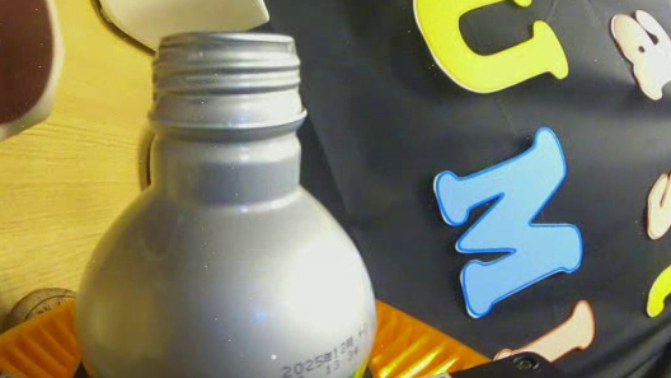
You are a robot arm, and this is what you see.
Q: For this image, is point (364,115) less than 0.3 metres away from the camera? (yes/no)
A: no
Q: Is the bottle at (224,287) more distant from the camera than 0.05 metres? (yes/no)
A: yes
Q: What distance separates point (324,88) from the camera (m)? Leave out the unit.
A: 0.657
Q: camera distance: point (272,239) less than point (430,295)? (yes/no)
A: yes
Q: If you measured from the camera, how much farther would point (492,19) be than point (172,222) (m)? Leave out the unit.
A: 0.598
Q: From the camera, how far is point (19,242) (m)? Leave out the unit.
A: 0.137
